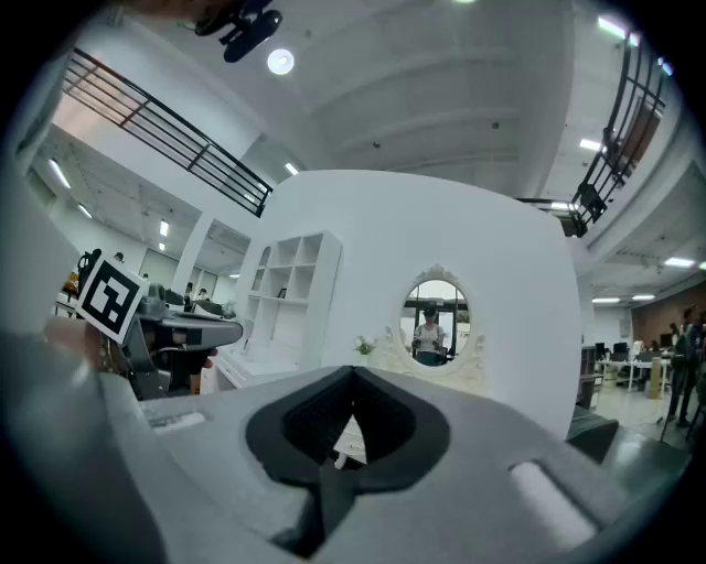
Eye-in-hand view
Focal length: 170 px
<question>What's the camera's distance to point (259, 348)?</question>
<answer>roughly 112 centimeters</answer>
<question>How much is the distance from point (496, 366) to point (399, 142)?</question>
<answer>roughly 501 centimeters</answer>
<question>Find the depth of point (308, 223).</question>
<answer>roughly 199 centimeters</answer>
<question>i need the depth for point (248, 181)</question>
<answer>roughly 287 centimeters</answer>
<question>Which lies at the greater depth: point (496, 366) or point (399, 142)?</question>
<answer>point (399, 142)</answer>
